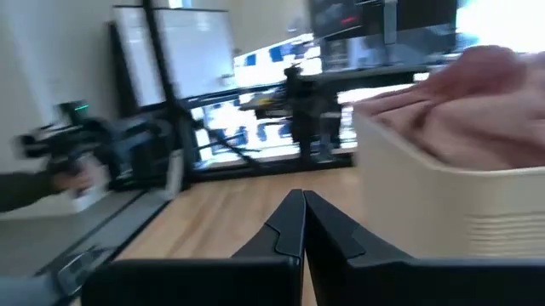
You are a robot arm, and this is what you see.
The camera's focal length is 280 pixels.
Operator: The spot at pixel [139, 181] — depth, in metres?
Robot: 0.90m
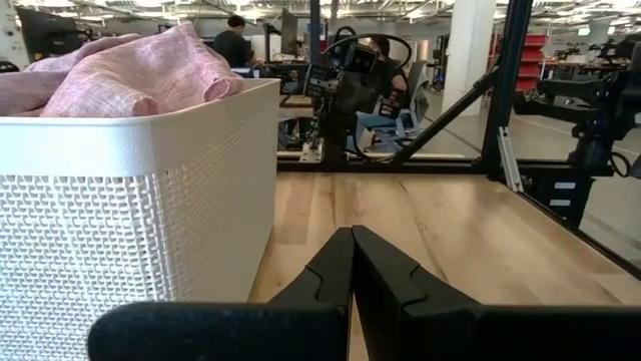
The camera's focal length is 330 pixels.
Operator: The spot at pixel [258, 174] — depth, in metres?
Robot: 0.36m
